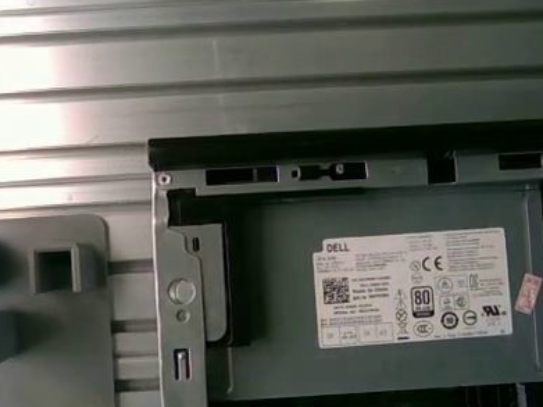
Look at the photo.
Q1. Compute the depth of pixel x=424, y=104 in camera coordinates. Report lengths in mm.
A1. 395 mm

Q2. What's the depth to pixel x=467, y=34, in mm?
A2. 404 mm

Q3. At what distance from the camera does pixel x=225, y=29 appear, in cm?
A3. 38.1 cm

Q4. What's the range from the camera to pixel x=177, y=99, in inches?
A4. 14.7 in

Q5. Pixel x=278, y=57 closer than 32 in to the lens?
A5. yes

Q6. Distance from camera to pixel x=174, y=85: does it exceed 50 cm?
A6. no

